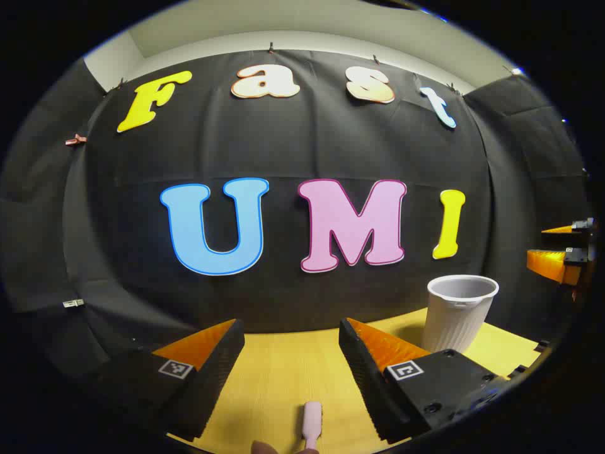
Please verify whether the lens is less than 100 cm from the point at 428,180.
yes
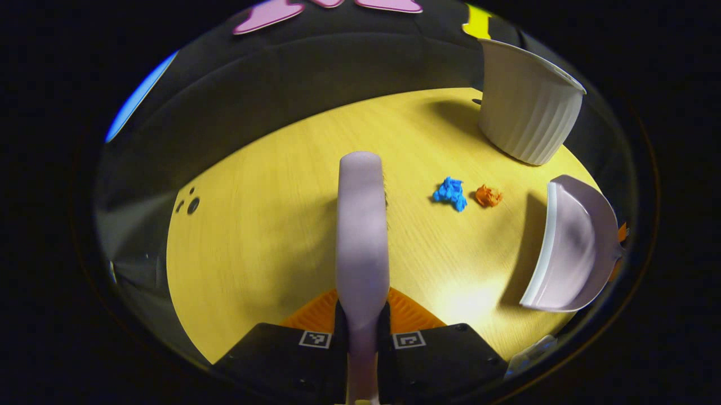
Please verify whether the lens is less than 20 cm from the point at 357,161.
yes
